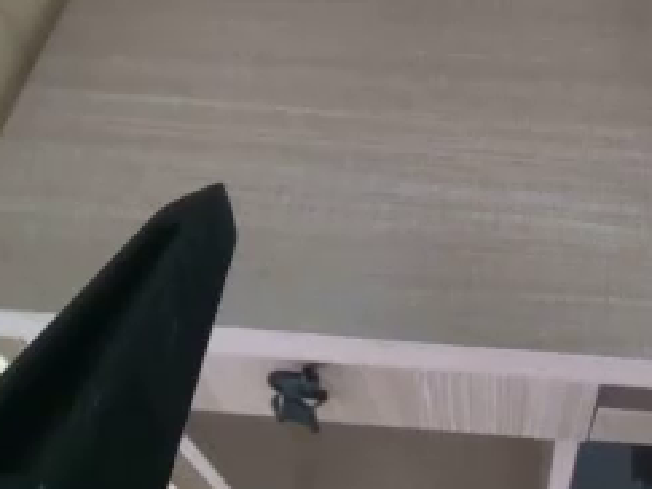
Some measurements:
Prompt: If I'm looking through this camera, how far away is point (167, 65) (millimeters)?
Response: ~517 millimeters

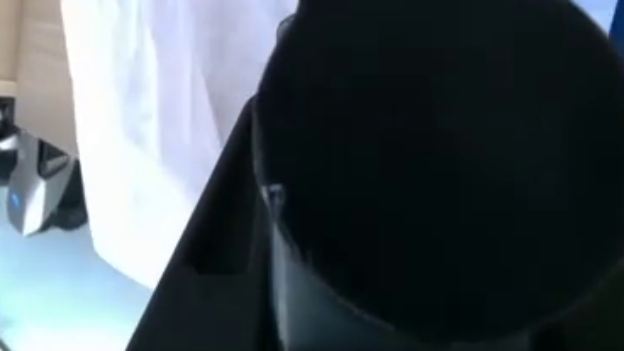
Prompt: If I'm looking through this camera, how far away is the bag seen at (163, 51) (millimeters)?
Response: ~410 millimeters

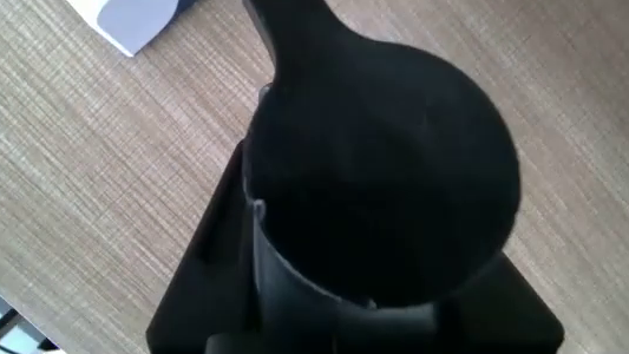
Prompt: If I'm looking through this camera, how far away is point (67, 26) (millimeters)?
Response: ~165 millimeters

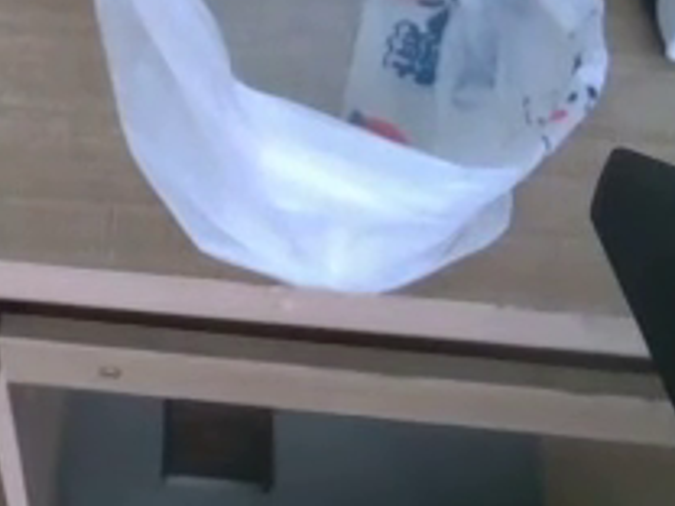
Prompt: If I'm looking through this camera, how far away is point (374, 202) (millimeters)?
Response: ~364 millimeters

